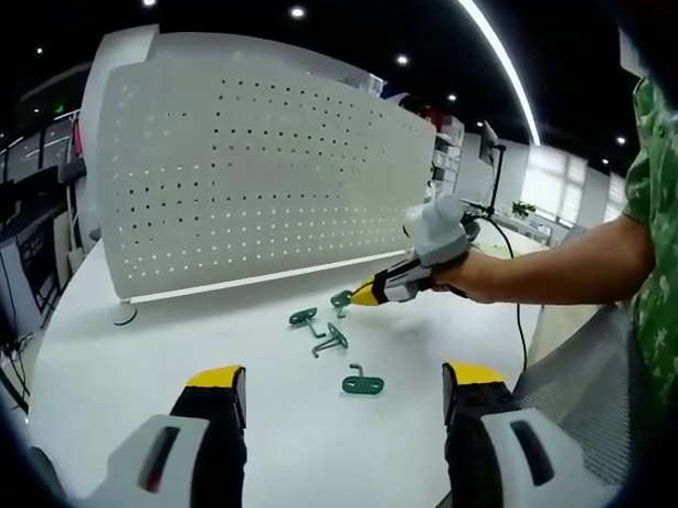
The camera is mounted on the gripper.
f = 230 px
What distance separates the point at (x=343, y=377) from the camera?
about 0.240 m
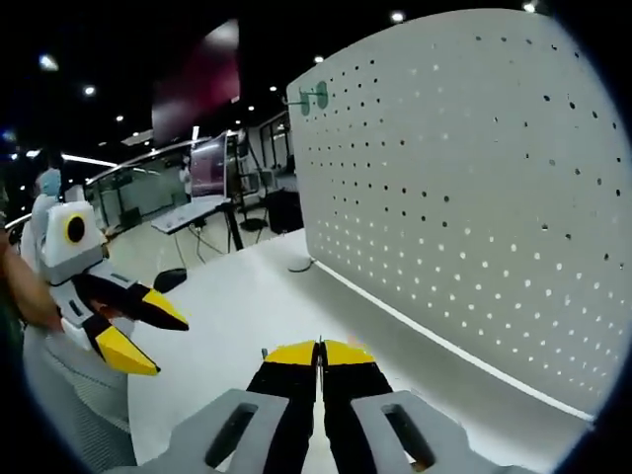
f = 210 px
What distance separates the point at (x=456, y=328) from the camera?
about 0.192 m
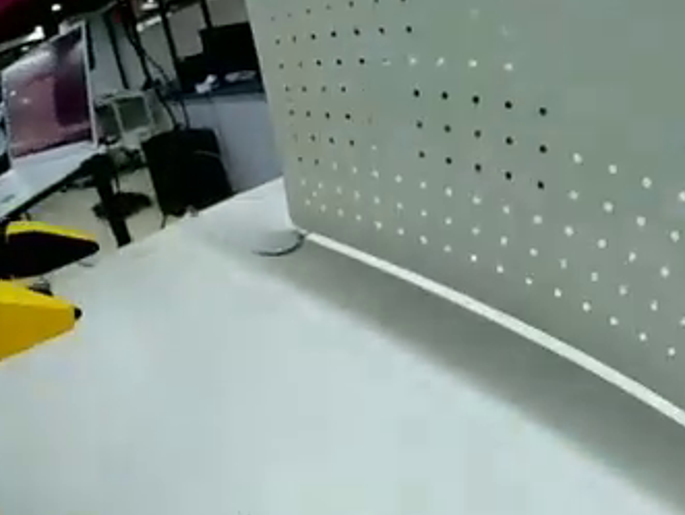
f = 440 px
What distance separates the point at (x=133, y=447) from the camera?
about 0.255 m
